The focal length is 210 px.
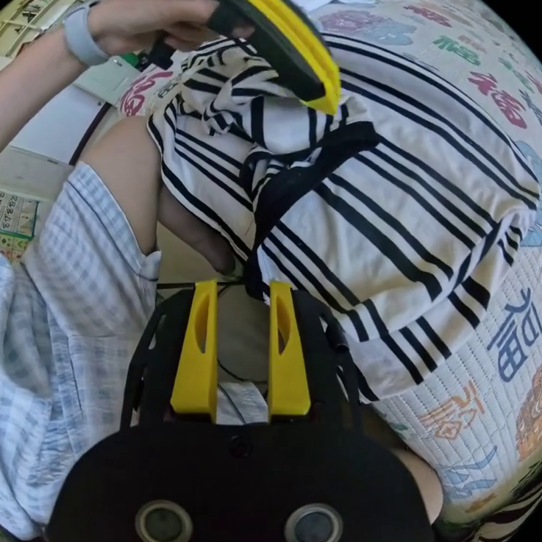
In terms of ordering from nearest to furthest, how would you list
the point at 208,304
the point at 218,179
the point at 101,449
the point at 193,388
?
the point at 101,449, the point at 193,388, the point at 208,304, the point at 218,179

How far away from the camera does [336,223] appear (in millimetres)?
171

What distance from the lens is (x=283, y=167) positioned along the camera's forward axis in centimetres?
18.8

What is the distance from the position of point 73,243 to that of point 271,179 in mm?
231

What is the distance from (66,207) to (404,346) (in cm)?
40.2

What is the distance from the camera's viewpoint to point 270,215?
0.613ft

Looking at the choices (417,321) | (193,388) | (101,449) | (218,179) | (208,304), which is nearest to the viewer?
(101,449)

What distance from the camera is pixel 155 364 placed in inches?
2.52

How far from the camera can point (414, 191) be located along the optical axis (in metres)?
0.150

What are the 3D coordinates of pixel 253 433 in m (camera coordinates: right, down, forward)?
(-0.004, 0.043, 0.044)

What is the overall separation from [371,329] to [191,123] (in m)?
0.339

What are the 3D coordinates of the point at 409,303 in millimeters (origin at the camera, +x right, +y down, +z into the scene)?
(113, 24, 147)

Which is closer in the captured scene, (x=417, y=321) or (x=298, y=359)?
(x=298, y=359)

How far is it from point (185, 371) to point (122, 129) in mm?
395

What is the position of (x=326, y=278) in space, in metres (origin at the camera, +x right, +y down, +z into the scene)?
(0.048, 0.006, 0.176)

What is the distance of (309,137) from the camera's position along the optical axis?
0.588 feet

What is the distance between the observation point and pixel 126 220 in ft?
0.723

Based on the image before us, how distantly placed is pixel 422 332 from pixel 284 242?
0.478ft

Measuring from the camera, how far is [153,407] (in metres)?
0.050

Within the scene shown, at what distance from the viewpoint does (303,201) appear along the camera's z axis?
0.597 ft

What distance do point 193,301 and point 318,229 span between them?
12.5cm

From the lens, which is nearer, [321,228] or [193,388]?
[193,388]

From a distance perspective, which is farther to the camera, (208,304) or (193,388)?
(208,304)
